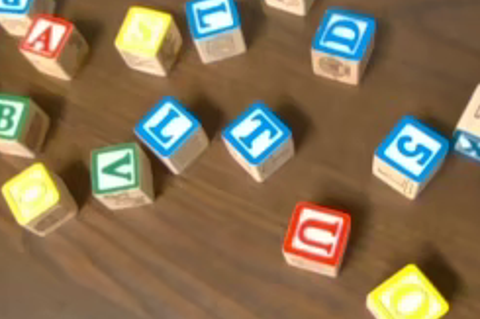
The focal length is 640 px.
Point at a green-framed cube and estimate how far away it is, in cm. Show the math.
Pixel: (120, 161)
Opposite edges: (117, 146), (125, 208)
Apparent span = √((125 - 117)² + (208 - 146)²) = 63 px
True span ≈ 3.8 cm
Distance from the camera = focal length · true span / apparent span = 640 · 3.8 / 63 = 38.6 cm
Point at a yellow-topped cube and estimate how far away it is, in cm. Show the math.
Pixel: (149, 40)
Opposite edges: (121, 30), (178, 50)
Apparent span = √((178 - 121)² + (50 - 30)²) = 60 px
True span ≈ 3.9 cm
Distance from the camera = focal length · true span / apparent span = 640 · 3.9 / 60 = 41.6 cm
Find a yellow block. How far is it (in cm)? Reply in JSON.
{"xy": [406, 304], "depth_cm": 32.2}
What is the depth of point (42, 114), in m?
0.42
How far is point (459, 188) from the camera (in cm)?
36.4
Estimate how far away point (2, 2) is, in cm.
43.3
